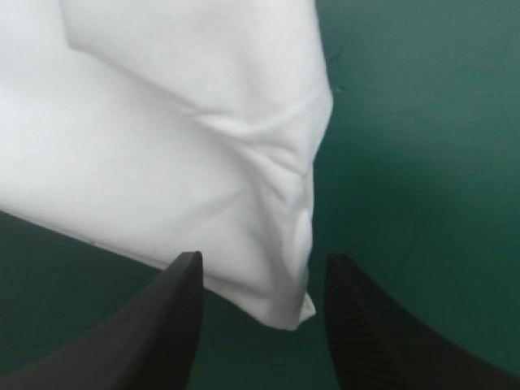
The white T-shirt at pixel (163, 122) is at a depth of 14 cm.
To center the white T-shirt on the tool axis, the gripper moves 3 cm left and 4 cm up.
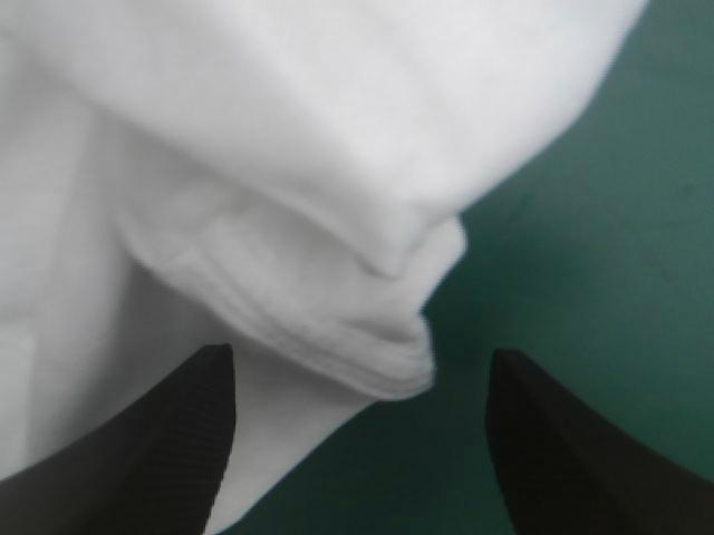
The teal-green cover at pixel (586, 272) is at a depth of 13 cm.
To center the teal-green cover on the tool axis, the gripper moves 5 cm right and 2 cm up.
